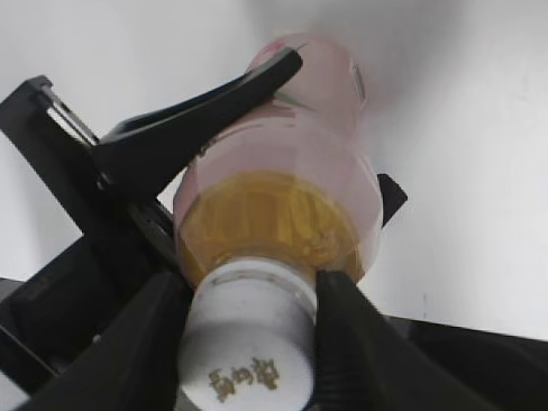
Q: Please tell me the depth of the spot at (52, 268) as seen from the camera. Report lengths in m. No need to be exact. Answer in a sentence.
A: From the viewpoint of this photo, the spot at (52, 268) is 0.18 m away.
Q: What is the depth value of the spot at (79, 325), in m? No need to be exact. Answer in a sentence.
A: The camera sees the spot at (79, 325) at a depth of 0.18 m.
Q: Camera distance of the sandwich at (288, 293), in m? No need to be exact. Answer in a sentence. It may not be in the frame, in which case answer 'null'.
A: null
Q: Locate the bottle and estimate the distance from the camera (m). It may not be in the frame, in which case answer 'null'.
A: (288, 197), 0.13 m
